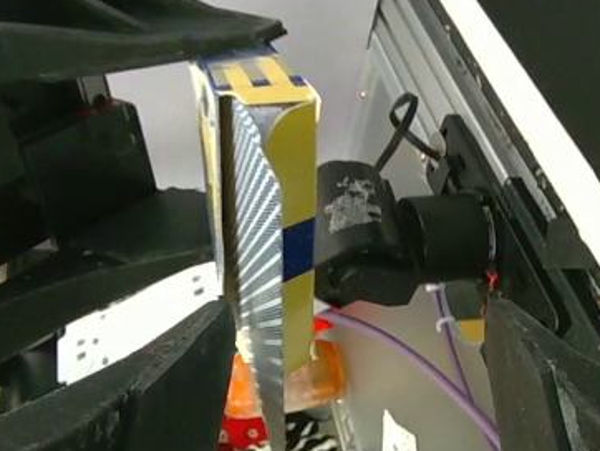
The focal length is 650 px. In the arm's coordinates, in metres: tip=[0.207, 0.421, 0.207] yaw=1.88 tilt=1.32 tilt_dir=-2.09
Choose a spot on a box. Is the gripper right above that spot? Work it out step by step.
Box: at (257, 223)
Spot straight below the gripper: (359, 311)
Offset right in the image: about -0.003 m
Offset up in the image: about 0.021 m
Image right, in the arm's axes = (cos(yaw), sin(yaw)) = (cos(1.88), sin(1.88)) = (-0.304, 0.953)
Image up, in the arm's axes = (-sin(yaw), cos(yaw)) = (-0.953, -0.304)
Move = offset right * image right + offset up * image up = -0.003 * (-0.304, 0.953) + 0.021 * (-0.953, -0.304) = (-0.019, -0.009) m
Goal = tip + move = (0.207, 0.421) + (-0.019, -0.009) = (0.188, 0.412) m
Distance to move = sqrt((-0.019)^2 + (-0.009)^2) = 0.021 m
Lined up (within 0.02 m)? 0.021 >= 0.02, so no
